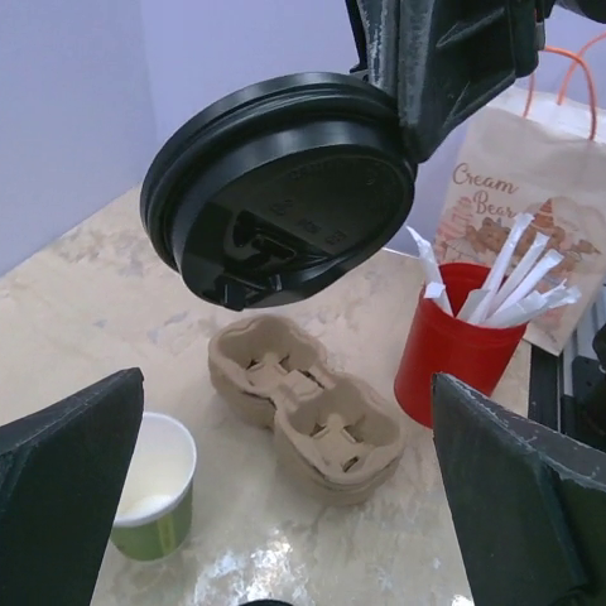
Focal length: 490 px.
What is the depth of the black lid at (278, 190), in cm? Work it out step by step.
Physical size ≈ 8.2 cm
Endpoints: (156, 252), (399, 130)
Size in pixels = √((399 - 156)² + (252 - 130)²) = 272 px
Distance from the camera = focal length · physical size / size in pixels = 490 · 8.2 / 272 = 14.8 cm
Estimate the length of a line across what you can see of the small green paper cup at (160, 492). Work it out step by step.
Physical size ≈ 11.4 cm
Endpoints: (142, 560), (180, 423)
Size in pixels = √((180 - 142)² + (560 - 423)²) = 142 px
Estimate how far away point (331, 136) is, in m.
0.13
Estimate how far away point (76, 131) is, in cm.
72.7
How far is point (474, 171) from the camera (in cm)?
59.5
